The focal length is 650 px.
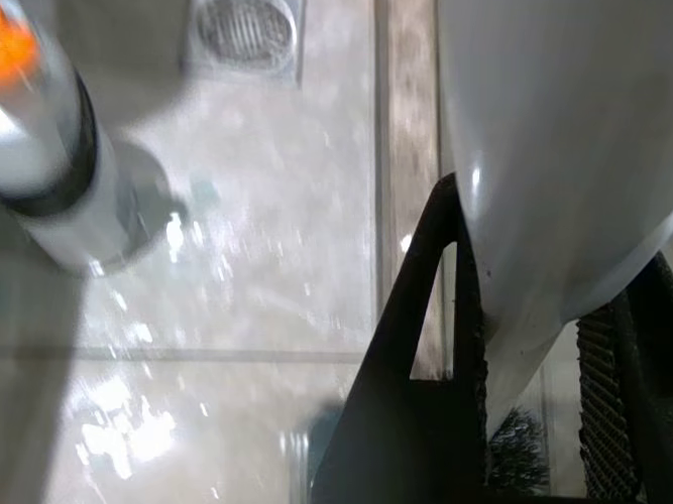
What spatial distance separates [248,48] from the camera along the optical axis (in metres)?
0.591

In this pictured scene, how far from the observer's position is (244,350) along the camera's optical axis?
52.6 cm

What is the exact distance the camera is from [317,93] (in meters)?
0.592

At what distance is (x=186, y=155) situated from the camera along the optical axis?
558mm

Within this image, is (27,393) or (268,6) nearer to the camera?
(27,393)

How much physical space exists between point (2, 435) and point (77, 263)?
12.3 cm

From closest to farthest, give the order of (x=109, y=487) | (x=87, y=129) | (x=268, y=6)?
(x=87, y=129) → (x=109, y=487) → (x=268, y=6)

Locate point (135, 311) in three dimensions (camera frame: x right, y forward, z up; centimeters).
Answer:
(-14.5, 52.2, -4.4)

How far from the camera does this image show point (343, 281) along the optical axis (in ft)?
1.805

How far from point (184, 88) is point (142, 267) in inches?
6.15

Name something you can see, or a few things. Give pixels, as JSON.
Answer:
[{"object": "toilet brush", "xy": [600, 81]}]

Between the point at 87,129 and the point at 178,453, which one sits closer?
the point at 87,129

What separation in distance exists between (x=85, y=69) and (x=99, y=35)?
0.033 metres

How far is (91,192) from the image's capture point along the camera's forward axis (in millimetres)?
407

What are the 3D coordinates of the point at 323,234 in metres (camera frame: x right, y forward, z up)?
(-0.009, 0.559, 0.016)

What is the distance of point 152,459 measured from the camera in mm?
498

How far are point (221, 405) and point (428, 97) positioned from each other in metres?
0.296

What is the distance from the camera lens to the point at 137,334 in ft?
1.698
